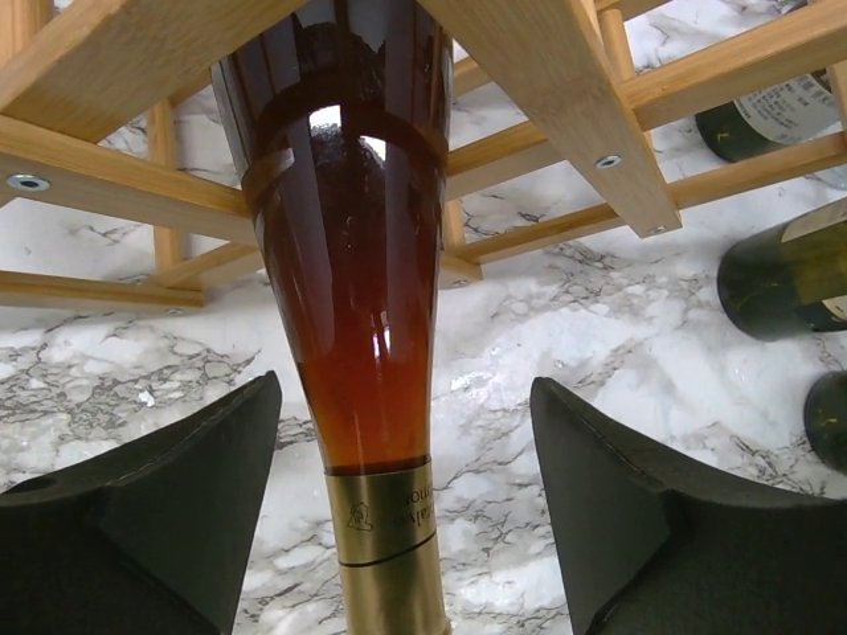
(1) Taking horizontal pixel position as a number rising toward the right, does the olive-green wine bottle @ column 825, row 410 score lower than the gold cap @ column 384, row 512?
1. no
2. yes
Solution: 1. no
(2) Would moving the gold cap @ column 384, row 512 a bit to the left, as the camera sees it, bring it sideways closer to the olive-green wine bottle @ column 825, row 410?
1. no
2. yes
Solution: 1. no
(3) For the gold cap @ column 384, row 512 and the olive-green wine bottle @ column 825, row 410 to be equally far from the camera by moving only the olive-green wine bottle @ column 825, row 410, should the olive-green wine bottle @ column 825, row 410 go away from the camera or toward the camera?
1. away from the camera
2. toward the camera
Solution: 2. toward the camera
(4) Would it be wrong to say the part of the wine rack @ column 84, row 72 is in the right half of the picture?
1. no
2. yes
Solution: 2. yes
